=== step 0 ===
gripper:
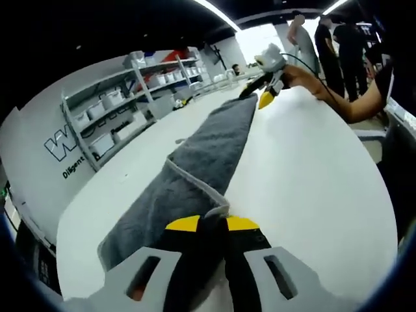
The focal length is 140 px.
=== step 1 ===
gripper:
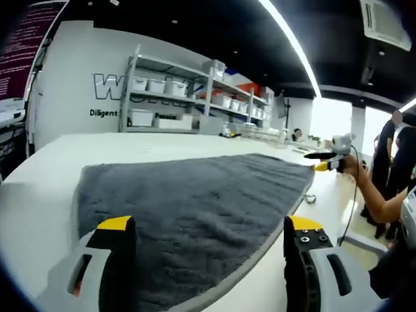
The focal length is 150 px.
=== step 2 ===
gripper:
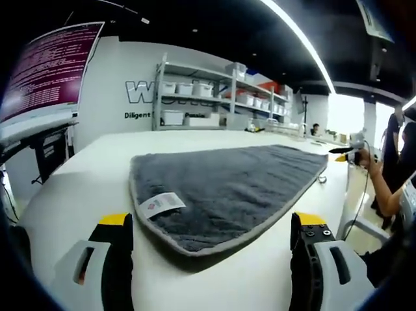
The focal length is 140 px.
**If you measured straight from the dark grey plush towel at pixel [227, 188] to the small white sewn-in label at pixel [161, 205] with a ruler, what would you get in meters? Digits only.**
0.113

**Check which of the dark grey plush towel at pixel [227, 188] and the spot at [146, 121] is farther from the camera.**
spot at [146, 121]

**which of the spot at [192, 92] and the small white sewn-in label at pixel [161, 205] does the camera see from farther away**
spot at [192, 92]

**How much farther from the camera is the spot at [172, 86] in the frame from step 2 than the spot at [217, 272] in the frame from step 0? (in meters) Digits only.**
2.050

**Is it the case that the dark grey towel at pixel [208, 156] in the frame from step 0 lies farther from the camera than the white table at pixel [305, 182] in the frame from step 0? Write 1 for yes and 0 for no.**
1

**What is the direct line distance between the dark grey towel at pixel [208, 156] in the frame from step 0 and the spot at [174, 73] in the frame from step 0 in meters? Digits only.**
3.520

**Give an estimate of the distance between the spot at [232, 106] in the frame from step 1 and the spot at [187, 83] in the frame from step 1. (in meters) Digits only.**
1.175

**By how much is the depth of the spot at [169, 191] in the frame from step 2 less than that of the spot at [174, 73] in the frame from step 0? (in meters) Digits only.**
2.761

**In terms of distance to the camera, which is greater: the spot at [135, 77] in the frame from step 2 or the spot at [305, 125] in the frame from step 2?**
spot at [135, 77] in the frame from step 2

